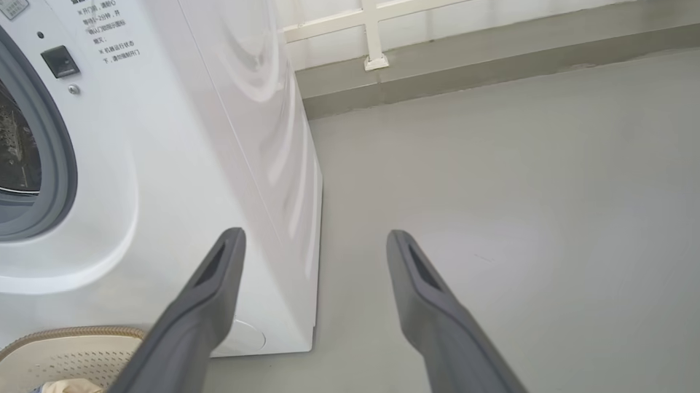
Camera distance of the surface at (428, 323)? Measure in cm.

8

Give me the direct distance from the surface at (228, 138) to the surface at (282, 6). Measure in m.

0.85

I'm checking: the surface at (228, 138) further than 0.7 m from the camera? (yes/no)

no

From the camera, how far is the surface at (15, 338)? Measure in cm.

47

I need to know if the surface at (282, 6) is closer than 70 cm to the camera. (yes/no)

no

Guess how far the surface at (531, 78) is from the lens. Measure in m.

1.01

